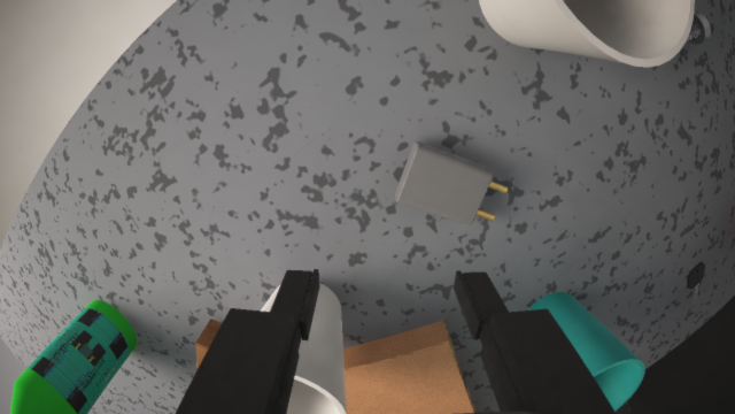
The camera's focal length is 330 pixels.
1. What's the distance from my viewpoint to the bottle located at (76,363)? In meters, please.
Its depth is about 0.179 meters.
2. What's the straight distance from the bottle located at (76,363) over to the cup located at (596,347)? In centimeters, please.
approx 38.4 centimeters
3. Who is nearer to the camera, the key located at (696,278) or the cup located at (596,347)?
The cup is the nearer one.
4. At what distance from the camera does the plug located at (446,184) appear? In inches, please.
Looks like 7.1 inches.
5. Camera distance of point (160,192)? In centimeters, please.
Close to 20.5 centimeters.
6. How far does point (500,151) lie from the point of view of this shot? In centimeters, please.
Approximately 18.9 centimeters.
